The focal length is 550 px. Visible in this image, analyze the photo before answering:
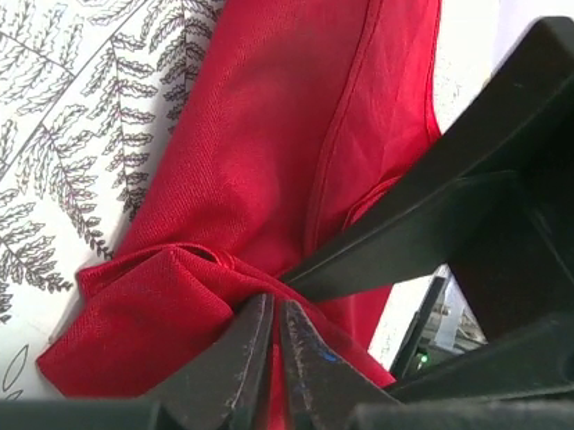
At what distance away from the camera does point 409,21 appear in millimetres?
252

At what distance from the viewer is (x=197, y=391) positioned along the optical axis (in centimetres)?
8.0

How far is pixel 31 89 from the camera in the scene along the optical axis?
0.314ft

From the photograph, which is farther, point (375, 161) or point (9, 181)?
point (375, 161)

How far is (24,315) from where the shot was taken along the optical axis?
0.103m

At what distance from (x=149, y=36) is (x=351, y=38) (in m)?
0.070

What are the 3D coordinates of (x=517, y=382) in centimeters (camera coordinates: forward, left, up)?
(13.5, -5.8, -4.2)

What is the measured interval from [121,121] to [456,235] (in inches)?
4.60

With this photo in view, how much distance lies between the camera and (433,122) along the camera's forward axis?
31.5 centimetres

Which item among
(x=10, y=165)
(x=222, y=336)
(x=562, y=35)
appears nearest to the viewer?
(x=10, y=165)

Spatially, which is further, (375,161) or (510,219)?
(375,161)

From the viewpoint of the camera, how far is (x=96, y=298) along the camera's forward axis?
0.113 m

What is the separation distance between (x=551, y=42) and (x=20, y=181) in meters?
0.130

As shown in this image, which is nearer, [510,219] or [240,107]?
[240,107]

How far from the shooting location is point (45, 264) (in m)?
0.106

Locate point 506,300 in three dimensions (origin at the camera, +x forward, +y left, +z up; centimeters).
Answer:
(17.5, -7.1, -2.8)

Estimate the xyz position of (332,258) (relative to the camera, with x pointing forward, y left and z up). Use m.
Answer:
(0.167, -0.014, -0.014)

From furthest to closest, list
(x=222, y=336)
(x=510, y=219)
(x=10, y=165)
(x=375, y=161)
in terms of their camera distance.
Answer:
(x=375, y=161), (x=510, y=219), (x=222, y=336), (x=10, y=165)

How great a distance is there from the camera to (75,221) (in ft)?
0.361

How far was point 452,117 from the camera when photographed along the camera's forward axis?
421 millimetres

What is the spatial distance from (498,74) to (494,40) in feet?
1.317

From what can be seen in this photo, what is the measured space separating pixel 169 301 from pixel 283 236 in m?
0.060

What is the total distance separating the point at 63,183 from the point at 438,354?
0.445 m
